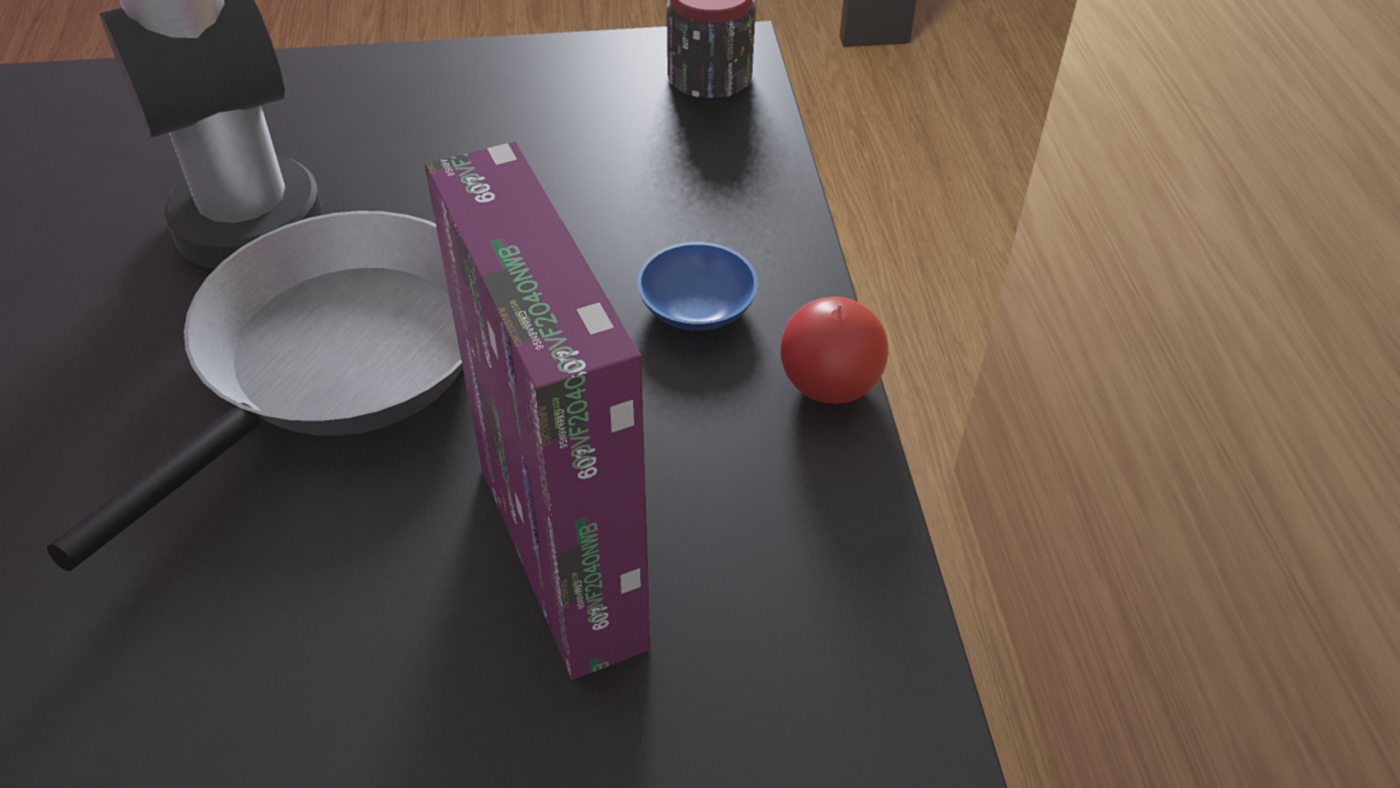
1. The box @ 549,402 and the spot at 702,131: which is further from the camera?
the spot at 702,131
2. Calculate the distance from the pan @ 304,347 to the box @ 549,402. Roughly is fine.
around 47 centimetres
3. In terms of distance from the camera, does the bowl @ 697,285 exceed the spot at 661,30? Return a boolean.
false
